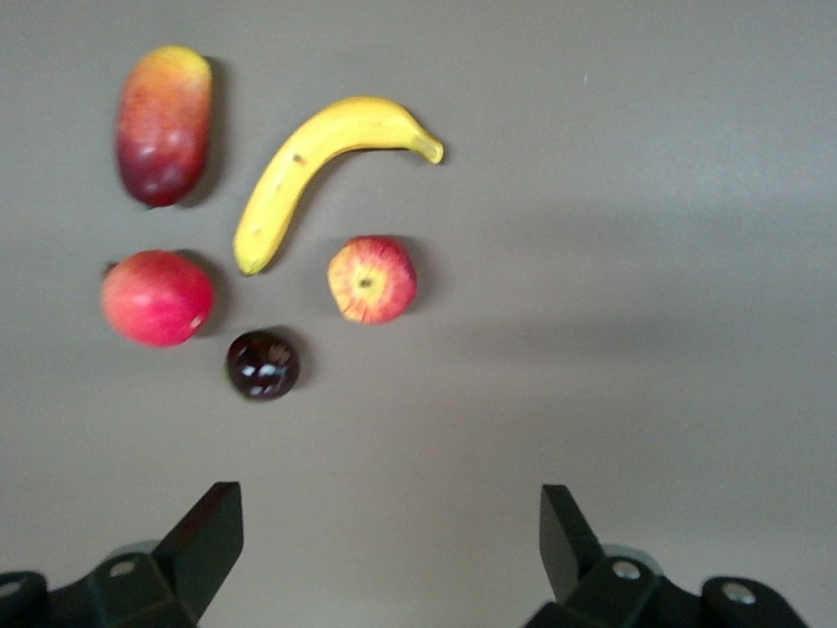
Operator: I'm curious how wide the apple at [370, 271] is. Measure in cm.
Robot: 6.3 centimeters
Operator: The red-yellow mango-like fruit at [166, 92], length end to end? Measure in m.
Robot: 0.118 meters
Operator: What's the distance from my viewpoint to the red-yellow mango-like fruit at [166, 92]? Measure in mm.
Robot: 366 millimeters
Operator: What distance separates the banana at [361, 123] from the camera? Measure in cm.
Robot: 38.1 centimeters
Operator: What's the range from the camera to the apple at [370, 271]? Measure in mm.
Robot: 376 millimeters
